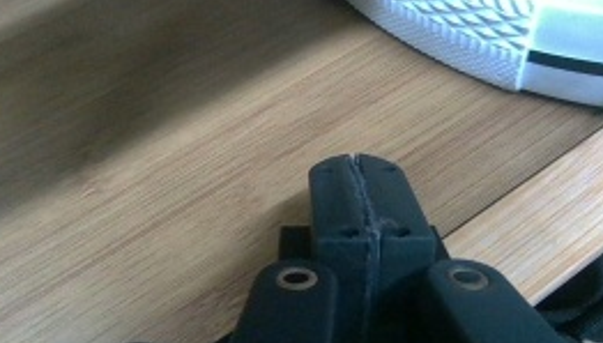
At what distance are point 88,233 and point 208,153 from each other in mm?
35

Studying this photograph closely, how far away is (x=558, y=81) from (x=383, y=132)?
4.2 cm

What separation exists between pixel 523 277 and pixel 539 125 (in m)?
0.039

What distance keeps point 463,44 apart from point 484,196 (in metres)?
0.038

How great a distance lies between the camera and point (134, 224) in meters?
0.121

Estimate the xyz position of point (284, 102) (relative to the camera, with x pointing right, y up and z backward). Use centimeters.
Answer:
(-0.5, 1.8, -13.5)

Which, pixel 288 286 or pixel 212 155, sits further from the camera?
pixel 212 155

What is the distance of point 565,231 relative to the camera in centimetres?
10.3

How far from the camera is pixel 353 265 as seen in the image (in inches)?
2.99

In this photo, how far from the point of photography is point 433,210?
111 mm

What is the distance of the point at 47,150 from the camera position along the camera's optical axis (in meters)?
0.137

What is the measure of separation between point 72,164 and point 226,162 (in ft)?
0.139

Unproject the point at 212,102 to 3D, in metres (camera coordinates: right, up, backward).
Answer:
(-0.024, 0.019, -0.138)

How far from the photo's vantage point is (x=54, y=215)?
4.92 inches

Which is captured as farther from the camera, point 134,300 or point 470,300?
point 134,300

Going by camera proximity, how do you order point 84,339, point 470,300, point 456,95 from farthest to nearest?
point 456,95, point 84,339, point 470,300

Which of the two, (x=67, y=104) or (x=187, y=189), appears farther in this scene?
(x=67, y=104)

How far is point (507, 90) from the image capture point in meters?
0.125

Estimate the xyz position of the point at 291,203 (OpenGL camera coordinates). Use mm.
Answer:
(-2, -8, -118)

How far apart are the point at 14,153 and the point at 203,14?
0.069 meters

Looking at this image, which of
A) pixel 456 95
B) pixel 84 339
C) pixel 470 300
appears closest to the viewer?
pixel 470 300

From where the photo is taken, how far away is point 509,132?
0.118m

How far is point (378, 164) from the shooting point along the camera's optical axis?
9.7cm
